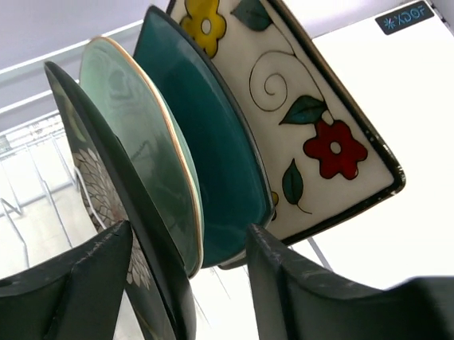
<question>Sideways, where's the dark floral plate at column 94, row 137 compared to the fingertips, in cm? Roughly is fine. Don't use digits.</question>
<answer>Left by five centimetres</answer>
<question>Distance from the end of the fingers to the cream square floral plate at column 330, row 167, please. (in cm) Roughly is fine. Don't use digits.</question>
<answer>Ten centimetres</answer>
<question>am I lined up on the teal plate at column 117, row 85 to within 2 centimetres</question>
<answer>No</answer>
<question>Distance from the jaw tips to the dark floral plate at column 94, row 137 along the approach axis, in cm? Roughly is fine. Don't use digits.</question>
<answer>Four centimetres</answer>
